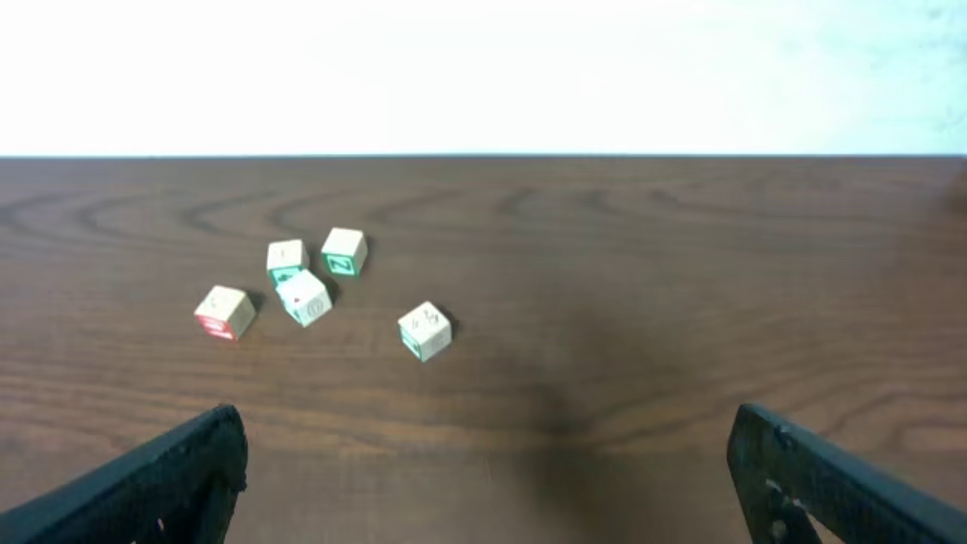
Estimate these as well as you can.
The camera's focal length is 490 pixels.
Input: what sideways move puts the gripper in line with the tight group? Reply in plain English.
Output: Laterally, the tight group lies away from the gripper tips by 14.9 cm left.
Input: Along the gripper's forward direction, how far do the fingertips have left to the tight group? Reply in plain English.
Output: Looking down the gripper's axis, the fingertips are behind the tight group by 30.1 cm.
